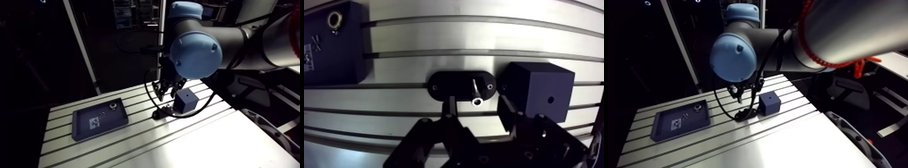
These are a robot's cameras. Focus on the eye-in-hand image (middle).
* **the black oval holder near (451, 85) width (real):** 4.4cm
* **the dark blue cube near (538, 89) distance to camera:** 18.9cm
* **est. length of the black oval holder near (451, 85):** 10.3cm
* **the black oval holder near (451, 85) observed depth:** 24.7cm
